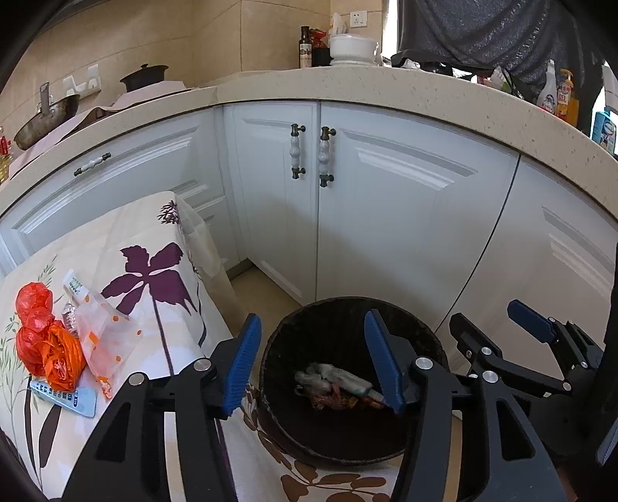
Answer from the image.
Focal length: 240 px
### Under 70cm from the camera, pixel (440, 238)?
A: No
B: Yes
B

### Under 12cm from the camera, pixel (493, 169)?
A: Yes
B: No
B

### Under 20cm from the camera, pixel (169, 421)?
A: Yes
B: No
A

